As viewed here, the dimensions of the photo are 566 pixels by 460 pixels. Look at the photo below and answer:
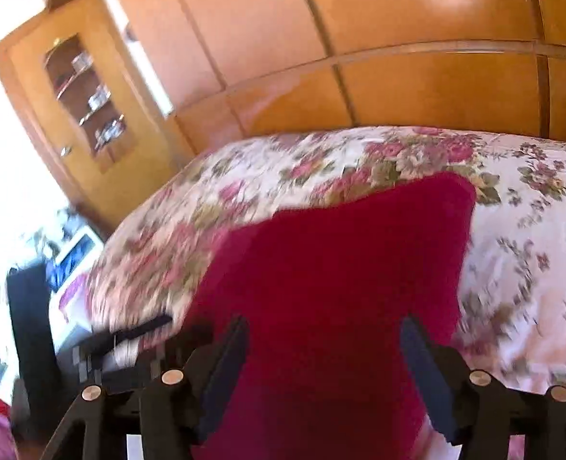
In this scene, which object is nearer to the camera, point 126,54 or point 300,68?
point 300,68

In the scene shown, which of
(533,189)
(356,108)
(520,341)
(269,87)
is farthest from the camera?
(269,87)

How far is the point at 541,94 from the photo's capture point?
0.289 m

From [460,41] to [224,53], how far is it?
575 mm

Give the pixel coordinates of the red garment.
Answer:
(338, 290)

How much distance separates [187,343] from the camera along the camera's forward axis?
7.82 inches

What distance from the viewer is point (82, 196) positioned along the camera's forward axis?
1855 mm

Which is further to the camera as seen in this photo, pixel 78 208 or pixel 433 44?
pixel 78 208

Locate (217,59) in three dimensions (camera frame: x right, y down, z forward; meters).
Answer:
(-0.194, -0.466, 0.710)

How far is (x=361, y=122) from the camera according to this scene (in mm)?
588

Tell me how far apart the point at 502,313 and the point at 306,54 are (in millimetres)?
580

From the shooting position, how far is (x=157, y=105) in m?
2.068

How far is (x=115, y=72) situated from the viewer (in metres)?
1.789

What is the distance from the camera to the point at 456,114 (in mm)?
429

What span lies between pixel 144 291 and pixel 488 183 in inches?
20.00

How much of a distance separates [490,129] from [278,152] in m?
0.413

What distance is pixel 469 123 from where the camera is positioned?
42.3cm

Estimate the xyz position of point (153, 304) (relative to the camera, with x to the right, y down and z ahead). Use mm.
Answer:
(-192, 104, 397)
